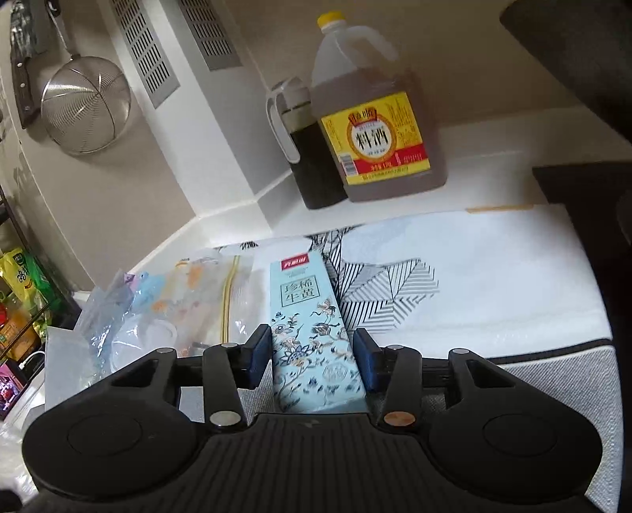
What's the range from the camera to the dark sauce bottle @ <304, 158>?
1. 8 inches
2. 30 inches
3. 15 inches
3
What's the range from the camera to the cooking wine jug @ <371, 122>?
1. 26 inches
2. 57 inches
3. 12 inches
3
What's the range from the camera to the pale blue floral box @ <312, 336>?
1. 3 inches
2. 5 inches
2
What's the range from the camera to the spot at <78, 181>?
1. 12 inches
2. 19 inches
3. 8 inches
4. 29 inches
1
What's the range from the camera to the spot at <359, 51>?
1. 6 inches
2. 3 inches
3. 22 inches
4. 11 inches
4
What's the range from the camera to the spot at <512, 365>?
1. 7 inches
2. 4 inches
2
